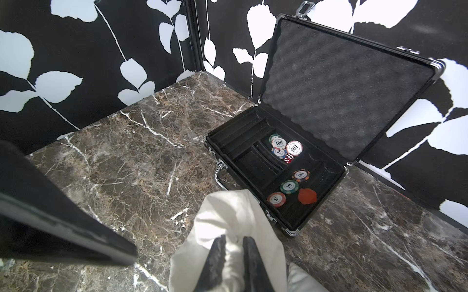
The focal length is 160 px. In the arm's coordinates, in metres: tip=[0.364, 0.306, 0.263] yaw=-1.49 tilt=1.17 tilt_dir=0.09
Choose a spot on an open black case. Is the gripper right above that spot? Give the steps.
Open black case: pixel (341, 88)
Spot straight below the gripper: (232, 243)
Gap right in the picture ≈ 0.215 m
Gap up in the picture ≈ 0.282 m
Picture right, in the arm's axes = (cos(yaw), sin(yaw)) = (cos(-1.49), sin(-1.49)) = (0.081, -0.997)
Picture up, in the arm's axes = (-sin(yaw), cos(yaw)) = (0.997, 0.081)
Move = gap right * picture right + gap up * picture up = 0.215 * (0.081, -0.997) + 0.282 * (0.997, 0.081) = (0.299, -0.192) m
Goal = tip + move = (0.364, 0.306) + (0.299, -0.192) = (0.663, 0.114) m
Distance to move = sqrt(0.299^2 + (-0.192)^2) = 0.355 m
Lined up (within 0.02 m)? 0.355 >= 0.02, so no
